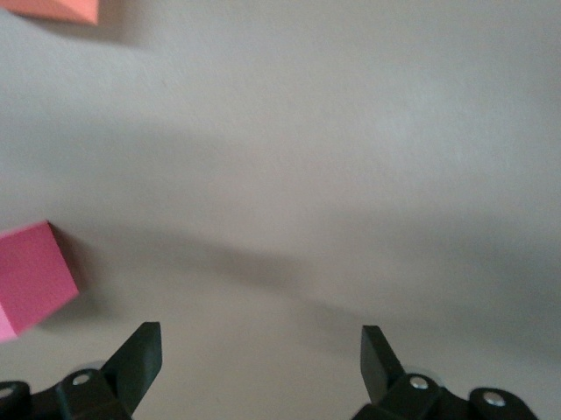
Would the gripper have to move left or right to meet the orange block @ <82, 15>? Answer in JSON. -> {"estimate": "left"}
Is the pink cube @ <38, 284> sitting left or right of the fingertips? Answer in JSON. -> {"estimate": "left"}
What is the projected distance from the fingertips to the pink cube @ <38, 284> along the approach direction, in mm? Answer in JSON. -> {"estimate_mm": 60}
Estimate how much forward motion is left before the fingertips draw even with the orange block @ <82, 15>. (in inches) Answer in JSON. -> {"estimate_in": 2.0}
